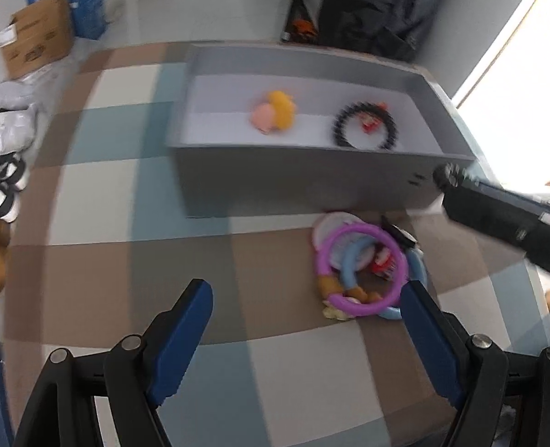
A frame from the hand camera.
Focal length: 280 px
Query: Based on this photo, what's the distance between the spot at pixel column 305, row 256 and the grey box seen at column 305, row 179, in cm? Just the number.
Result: 4.8
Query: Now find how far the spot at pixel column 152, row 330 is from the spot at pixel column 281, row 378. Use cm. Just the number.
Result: 8.2
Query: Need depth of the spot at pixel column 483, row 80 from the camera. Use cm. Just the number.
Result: 33.5
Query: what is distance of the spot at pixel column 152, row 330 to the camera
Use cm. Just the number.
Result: 8.1
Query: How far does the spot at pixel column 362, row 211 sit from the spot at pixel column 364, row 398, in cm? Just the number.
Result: 12.2
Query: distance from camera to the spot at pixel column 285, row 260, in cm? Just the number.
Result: 16.5
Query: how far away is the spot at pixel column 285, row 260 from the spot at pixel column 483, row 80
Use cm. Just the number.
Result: 46.2
